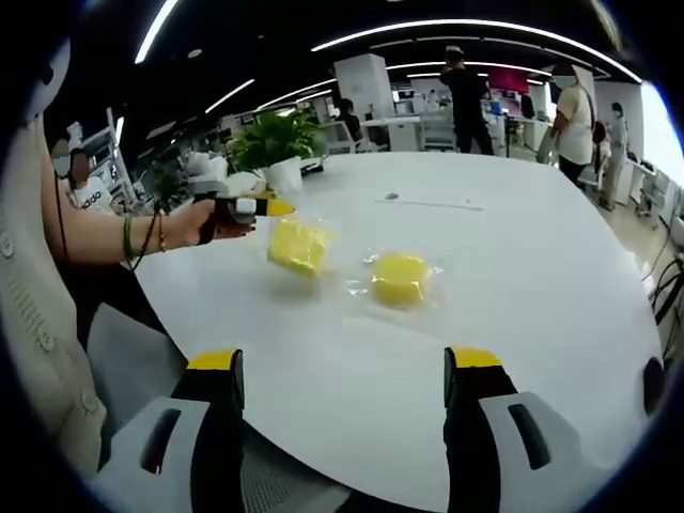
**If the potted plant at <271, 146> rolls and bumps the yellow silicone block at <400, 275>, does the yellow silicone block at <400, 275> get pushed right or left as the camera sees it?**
Right

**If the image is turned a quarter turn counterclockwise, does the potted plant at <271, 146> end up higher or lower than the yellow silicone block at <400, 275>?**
Lower

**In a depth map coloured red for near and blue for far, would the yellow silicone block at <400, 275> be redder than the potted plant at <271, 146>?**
Yes

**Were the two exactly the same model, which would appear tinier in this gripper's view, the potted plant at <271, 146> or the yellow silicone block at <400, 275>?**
The potted plant

